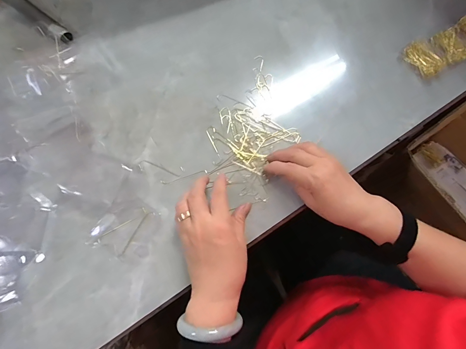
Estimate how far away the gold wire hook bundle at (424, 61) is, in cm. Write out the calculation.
Opposite edges: (409, 44), (437, 74)
Physical size ≈ 7.3 cm
Size in the image = √((437 - 409)² + (74 - 44)²) = 41 px
Focal length ≈ 280 px
Distance from the camera = focal length · physical size / size in the image = 280 · 7.3 / 41 = 49.9 cm
